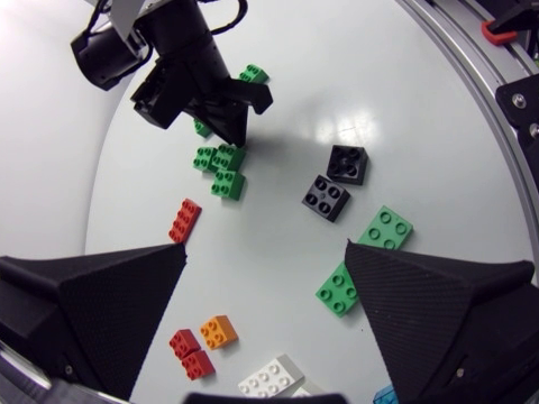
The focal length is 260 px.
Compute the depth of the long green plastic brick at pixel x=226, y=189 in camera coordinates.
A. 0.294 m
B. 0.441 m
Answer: A
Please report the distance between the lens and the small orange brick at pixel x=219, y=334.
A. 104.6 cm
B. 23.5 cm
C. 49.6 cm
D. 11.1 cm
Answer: B
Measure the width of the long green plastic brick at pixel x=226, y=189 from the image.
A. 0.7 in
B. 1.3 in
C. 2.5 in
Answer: B
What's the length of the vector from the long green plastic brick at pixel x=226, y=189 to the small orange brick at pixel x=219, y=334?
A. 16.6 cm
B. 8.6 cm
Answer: A
